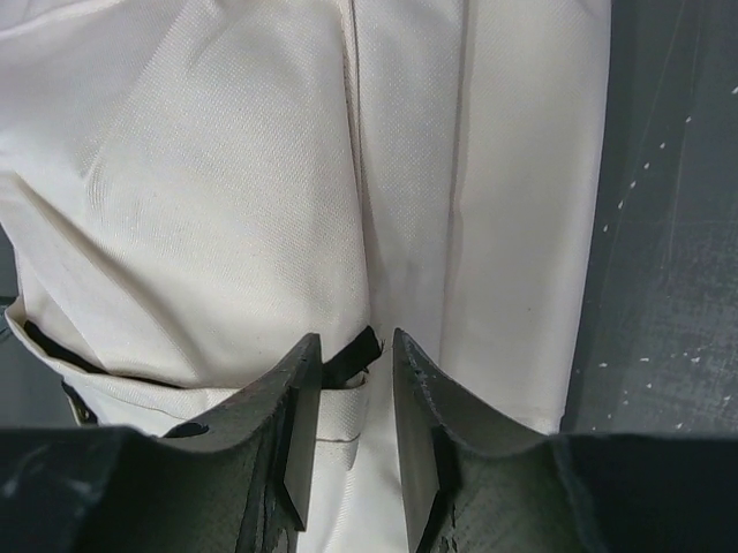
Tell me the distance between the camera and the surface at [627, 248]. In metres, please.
0.184 meters
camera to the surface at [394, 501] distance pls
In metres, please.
0.189 meters
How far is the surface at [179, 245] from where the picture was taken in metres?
0.166 meters
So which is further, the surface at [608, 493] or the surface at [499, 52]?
The surface at [499, 52]
